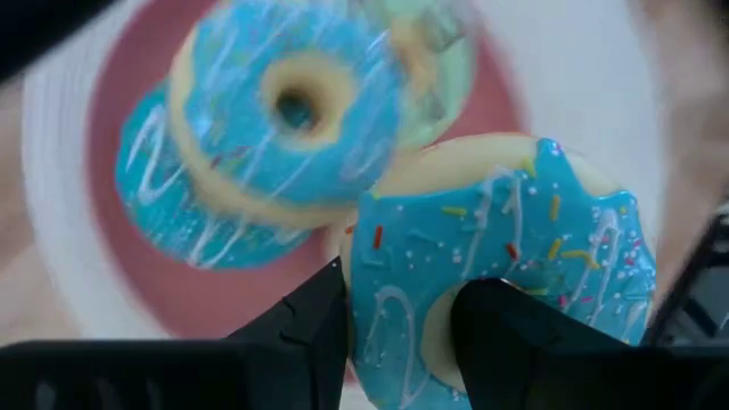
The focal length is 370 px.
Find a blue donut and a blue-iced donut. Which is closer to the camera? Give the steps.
Blue donut: pixel (213, 240), depth ≈ 14.5 cm
Blue-iced donut: pixel (287, 85), depth ≈ 12.5 cm
Comparison: 12.5 < 14.5
Answer: blue-iced donut
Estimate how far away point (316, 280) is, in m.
0.085
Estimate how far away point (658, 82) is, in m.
0.268
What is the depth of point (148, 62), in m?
0.146
